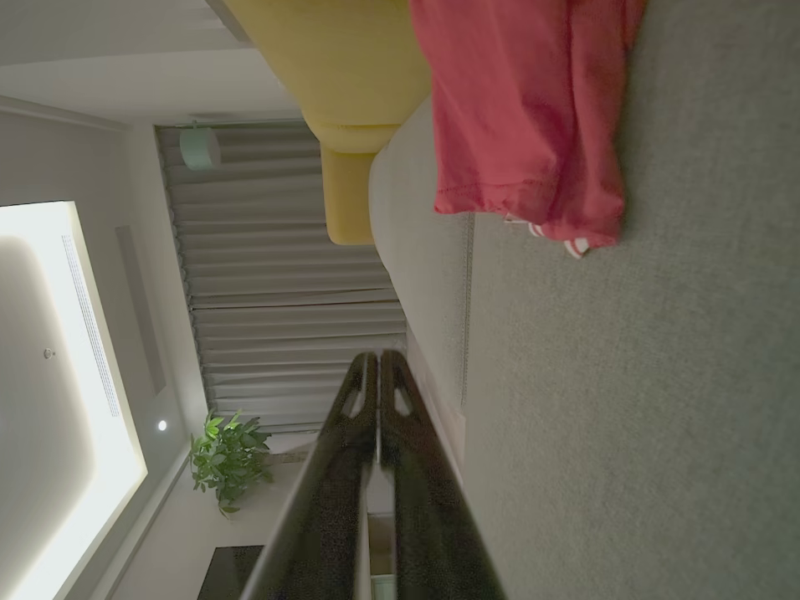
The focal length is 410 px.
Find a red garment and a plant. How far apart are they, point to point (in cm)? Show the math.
Red garment: pixel (525, 53), depth ≈ 16.7 cm
Plant: pixel (227, 456), depth ≈ 334.1 cm
Difference across the image ≈ 168.9 cm
Depth difference = 334.1 - 16.7 = 317.4 cm
Total distance = sqrt(difference across the image^2 + depth difference^2) = sqrt(168.9^2 + 317.4^2) = 359.5 cm
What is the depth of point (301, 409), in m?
4.234
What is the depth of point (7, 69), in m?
1.544
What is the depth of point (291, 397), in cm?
419.1
